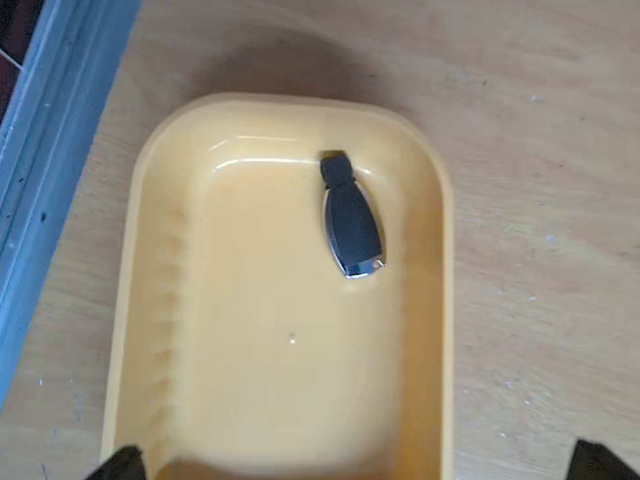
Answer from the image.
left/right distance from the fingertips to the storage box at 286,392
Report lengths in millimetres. Estimate: 41 millimetres left.
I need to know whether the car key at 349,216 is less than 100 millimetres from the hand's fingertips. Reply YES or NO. NO.
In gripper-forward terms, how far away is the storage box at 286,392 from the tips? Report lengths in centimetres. 13.6 centimetres or so.
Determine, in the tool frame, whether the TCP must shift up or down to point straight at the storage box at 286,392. It's down.
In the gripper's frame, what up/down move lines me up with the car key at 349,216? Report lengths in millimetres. It's 38 millimetres down in the gripper's frame.
